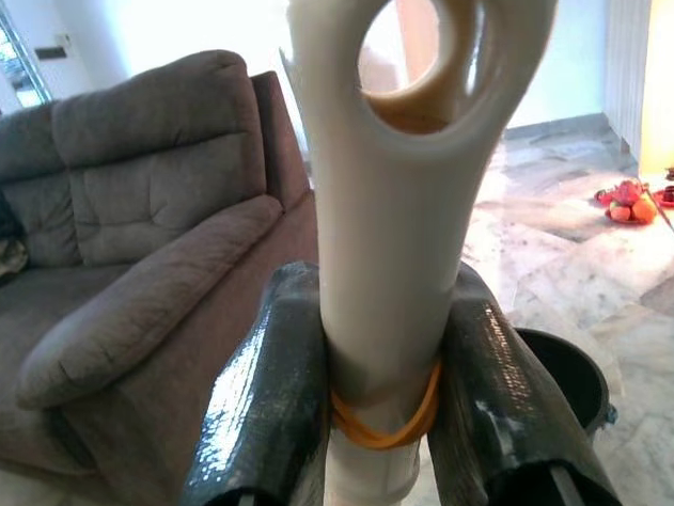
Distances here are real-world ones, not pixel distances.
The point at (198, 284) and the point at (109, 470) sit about 427 mm from each other.
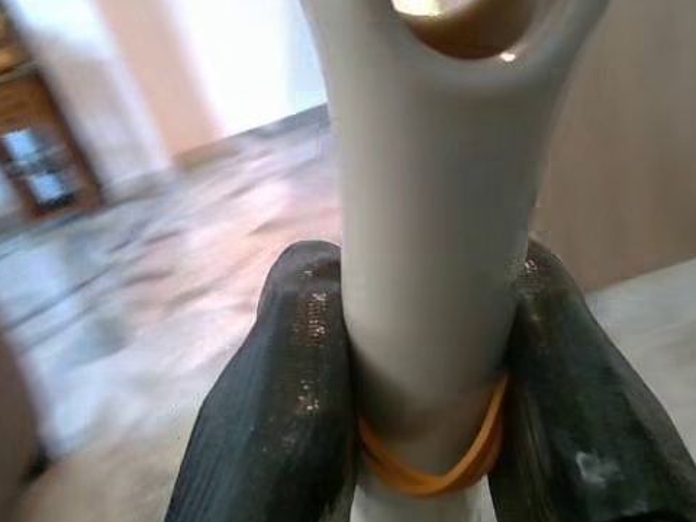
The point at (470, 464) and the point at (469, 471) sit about 1 mm from each other.
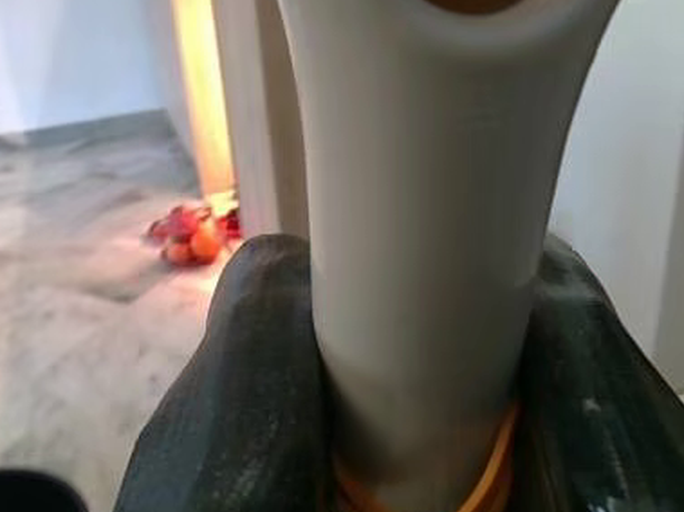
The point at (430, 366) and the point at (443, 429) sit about 7 mm from each other.
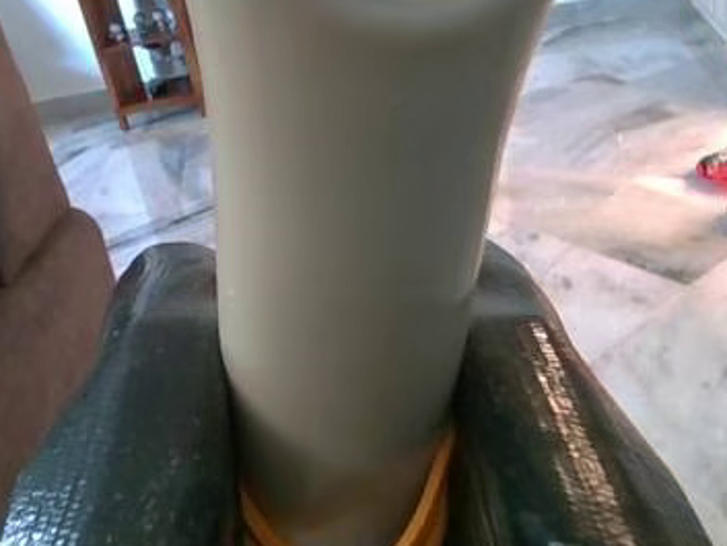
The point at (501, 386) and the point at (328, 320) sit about 18 mm from each other.
